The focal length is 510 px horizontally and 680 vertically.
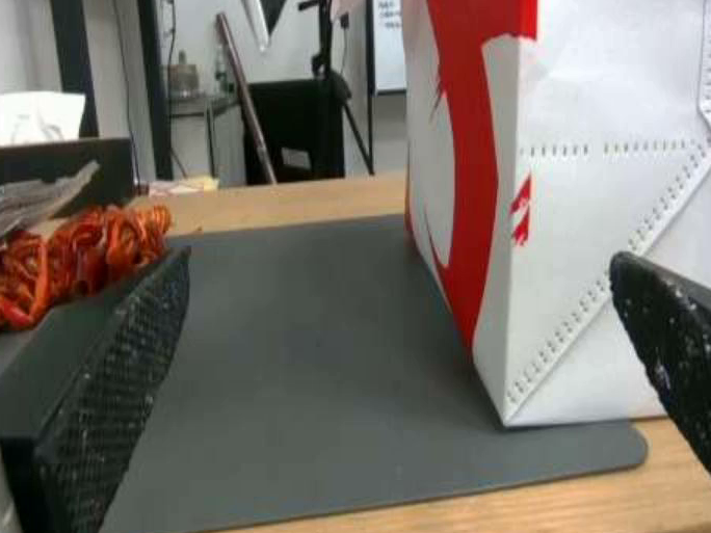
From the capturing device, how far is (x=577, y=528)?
0.597ft

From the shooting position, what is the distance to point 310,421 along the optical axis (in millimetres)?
257

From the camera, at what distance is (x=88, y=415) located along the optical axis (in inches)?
3.08

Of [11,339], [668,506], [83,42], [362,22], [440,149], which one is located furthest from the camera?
[362,22]

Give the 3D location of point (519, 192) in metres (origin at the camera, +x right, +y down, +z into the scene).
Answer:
(0.067, -0.023, 0.205)

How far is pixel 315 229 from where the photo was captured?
0.570 meters

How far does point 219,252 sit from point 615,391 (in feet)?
1.261

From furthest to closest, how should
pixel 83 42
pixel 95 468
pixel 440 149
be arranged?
pixel 83 42 → pixel 440 149 → pixel 95 468

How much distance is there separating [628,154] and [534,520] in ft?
0.378

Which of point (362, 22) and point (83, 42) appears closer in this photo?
point (83, 42)

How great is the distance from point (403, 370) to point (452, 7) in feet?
0.492

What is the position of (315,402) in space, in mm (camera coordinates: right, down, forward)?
(-21, 54, 270)

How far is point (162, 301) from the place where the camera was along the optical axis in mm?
103

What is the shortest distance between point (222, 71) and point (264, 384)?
2.463 meters

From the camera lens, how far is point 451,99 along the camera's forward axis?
0.264 meters

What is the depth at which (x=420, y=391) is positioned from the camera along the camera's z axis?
27.0 cm

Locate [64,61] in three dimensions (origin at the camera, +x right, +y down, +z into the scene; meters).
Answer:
(-0.508, -0.268, 0.865)

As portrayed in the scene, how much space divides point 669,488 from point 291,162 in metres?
2.572

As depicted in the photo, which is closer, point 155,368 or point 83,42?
point 155,368

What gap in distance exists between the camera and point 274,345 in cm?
33.0

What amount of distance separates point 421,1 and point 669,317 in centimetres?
23.3

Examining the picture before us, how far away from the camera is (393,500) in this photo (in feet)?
0.666
